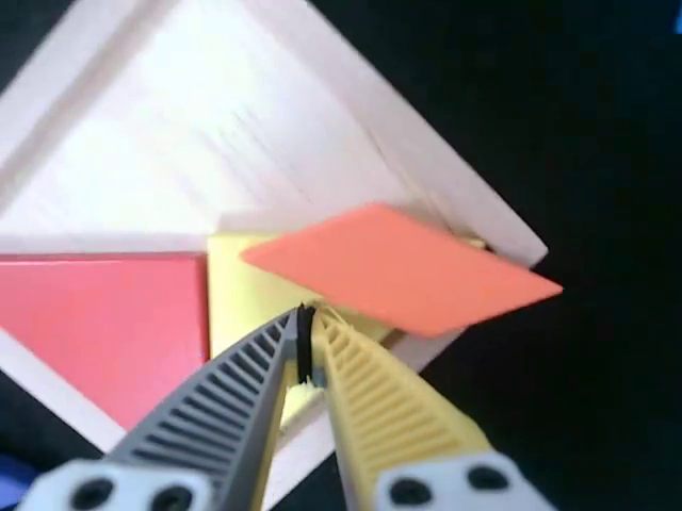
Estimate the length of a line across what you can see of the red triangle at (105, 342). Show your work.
Real span ≈ 5.0 cm
Edges: (23, 344), (208, 341)
Span in pixels = √((208 - 23)² + (344 - 341)²) = 185 px
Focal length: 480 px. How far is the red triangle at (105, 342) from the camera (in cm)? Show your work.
Distance = focal length · real span / span in pixels = 480 · 5.0 / 185 = 13.0 cm
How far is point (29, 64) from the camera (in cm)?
11.9
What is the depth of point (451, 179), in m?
0.120
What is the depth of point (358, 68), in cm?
11.7
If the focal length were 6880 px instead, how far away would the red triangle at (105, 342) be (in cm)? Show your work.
Distance = focal length · real span / span in pixels = 6880 · 5.0 / 185 = 185.9 cm
